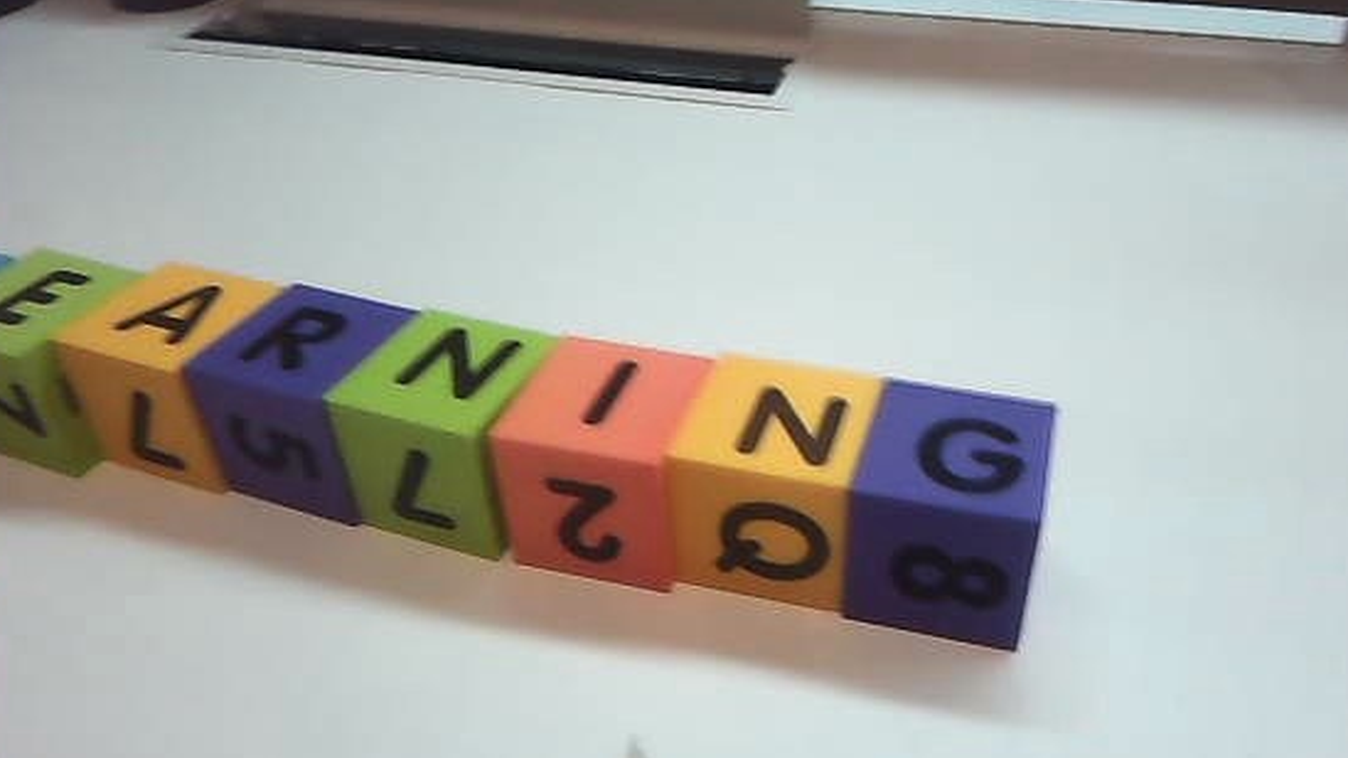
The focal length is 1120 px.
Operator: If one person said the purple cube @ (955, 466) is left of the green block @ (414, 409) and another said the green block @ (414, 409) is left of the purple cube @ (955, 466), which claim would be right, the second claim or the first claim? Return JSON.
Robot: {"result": "the second claim"}
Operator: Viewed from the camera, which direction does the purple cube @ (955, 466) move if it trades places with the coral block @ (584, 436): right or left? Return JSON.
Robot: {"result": "left"}
